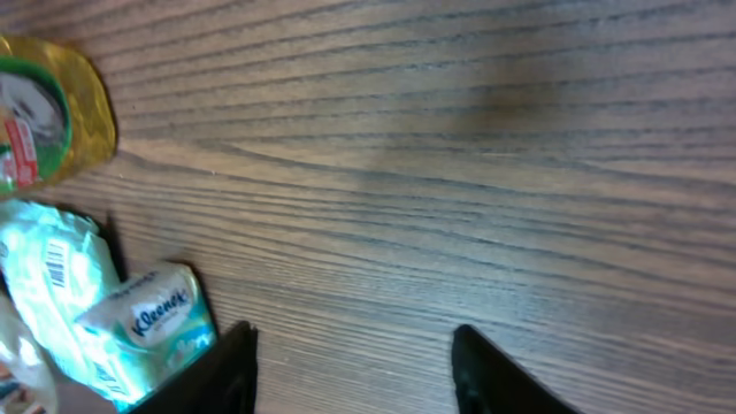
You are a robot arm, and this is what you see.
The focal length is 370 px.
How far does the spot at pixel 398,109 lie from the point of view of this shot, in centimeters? Somewhere near 13.5 cm.
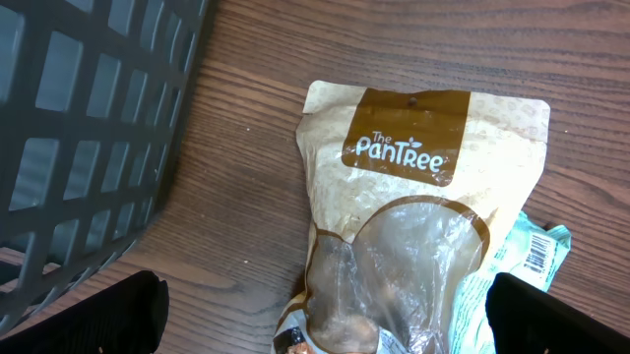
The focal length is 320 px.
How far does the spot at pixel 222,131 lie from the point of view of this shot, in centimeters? Somewhere near 25.3 cm.
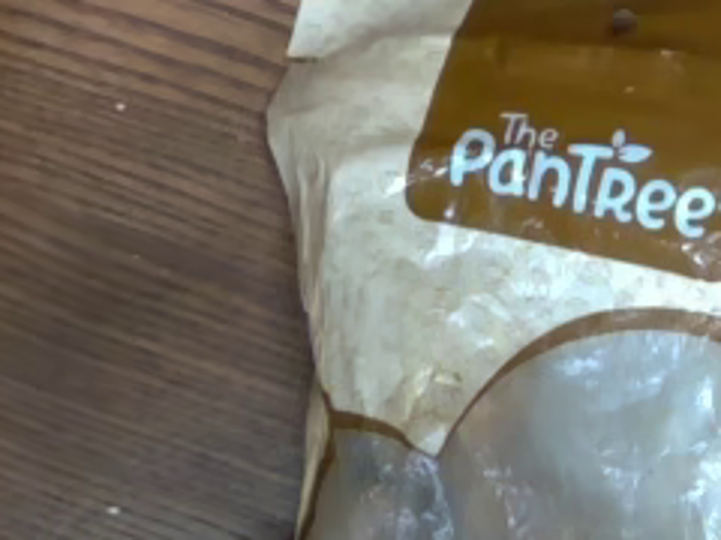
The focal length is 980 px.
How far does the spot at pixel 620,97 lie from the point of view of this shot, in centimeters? Somewhere near 20.3 cm.
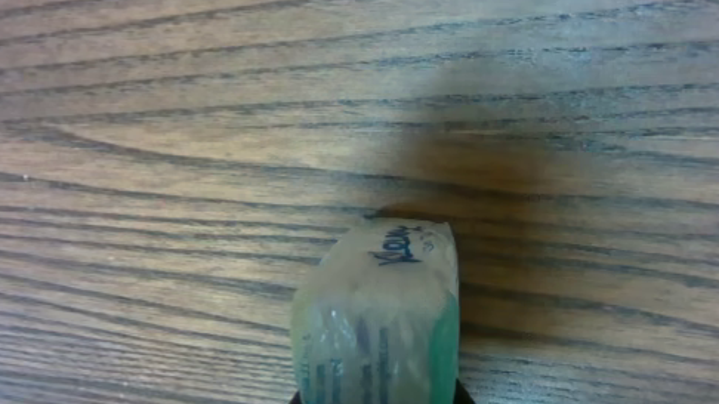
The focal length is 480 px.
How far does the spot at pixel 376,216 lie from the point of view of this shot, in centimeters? Somewhere near 11.5 cm.
